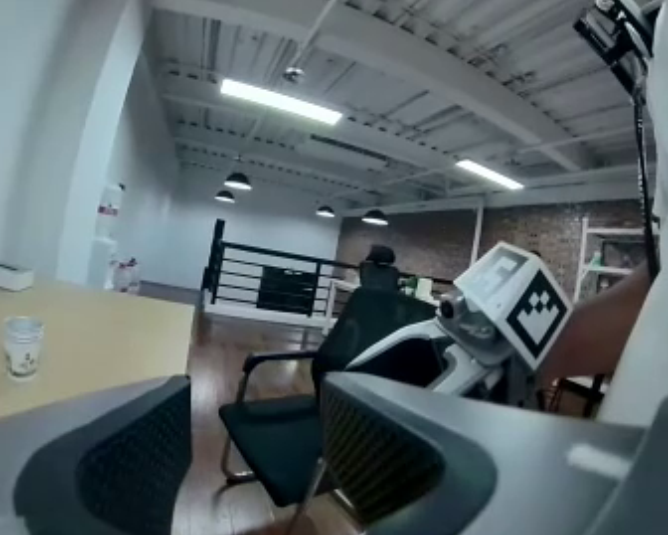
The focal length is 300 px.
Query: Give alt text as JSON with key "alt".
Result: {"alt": "Wide-angle view from a gripper in an office with a wooden table, a black chair and hanging lamps"}
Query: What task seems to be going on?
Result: The gripper is open near a table and a chair, but it isn't holding anything, so the exact task isn't clear.
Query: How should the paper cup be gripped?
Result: Grip it gently around the sides and keep it upright, so it isn't crushed or spilled.
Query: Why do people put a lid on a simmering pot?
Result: To keep heat and moisture in.
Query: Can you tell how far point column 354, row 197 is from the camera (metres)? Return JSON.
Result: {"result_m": 4.91}
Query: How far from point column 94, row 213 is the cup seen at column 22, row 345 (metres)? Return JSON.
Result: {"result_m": 1.41}
